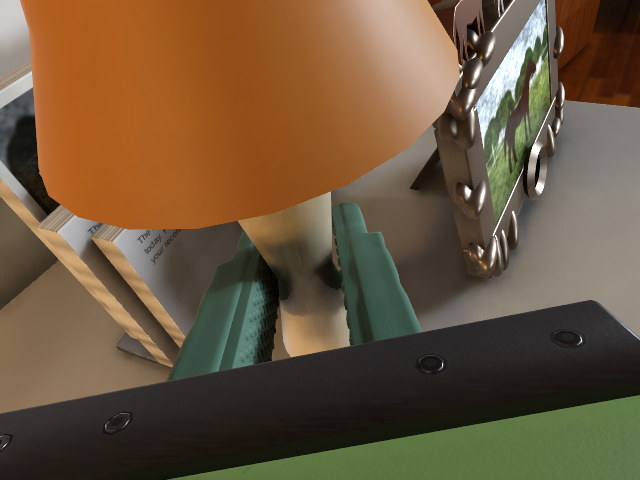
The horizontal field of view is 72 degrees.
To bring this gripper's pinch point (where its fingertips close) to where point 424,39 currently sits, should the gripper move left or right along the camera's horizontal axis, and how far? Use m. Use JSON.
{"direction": "right", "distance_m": 0.025}

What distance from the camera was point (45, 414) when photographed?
76 mm

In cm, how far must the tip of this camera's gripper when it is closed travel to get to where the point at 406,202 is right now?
19.9

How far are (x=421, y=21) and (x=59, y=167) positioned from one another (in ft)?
0.239

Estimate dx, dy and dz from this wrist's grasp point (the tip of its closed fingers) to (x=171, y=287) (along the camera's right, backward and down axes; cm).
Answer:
(-7.7, -5.9, 2.7)

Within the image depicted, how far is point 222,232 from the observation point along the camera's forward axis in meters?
0.279

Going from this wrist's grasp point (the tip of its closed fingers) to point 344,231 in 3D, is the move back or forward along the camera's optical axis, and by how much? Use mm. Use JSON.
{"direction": "back", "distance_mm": 34}

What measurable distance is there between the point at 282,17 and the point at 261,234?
0.222 feet

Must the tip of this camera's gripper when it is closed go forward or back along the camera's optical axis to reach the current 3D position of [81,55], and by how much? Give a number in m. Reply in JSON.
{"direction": "back", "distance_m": 0.117}

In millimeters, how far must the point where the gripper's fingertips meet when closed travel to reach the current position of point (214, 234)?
105

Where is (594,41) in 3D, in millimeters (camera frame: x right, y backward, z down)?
(1182, -1885, -855)

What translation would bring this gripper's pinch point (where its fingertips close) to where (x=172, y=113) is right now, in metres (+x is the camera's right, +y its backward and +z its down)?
(-0.017, 0.119, -0.019)

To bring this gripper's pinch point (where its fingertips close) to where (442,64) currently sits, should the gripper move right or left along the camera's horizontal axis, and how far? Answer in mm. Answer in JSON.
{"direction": "right", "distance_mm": 30}

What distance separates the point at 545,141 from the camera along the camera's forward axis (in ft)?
1.169

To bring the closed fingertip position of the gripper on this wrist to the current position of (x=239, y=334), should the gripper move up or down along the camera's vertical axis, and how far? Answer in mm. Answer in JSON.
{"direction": "down", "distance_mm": 24}

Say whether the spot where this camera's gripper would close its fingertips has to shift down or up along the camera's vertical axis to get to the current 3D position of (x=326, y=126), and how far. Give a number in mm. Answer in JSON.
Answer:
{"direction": "up", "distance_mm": 17}

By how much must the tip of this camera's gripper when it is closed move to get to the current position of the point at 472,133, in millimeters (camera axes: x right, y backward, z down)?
(80, -28, -51)

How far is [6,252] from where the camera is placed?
1.280 ft

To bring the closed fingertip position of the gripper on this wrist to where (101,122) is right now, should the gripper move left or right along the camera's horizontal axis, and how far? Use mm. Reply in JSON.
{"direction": "left", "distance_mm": 29}

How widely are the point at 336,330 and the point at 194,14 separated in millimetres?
122
